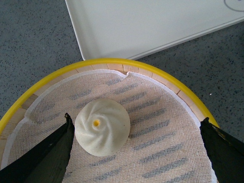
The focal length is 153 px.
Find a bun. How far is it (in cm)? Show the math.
Pixel: (102, 128)
Edge pixels: (82, 147), (123, 107)
Size in the image = √((123 - 82)² + (147 - 107)²) = 57 px
Real size ≈ 5.6 cm
Depth = focal length × real size / size in the image = 153 × 5.6 / 57 = 15.0 cm
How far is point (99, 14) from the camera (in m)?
0.28
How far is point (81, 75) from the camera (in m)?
0.18
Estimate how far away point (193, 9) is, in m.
0.25
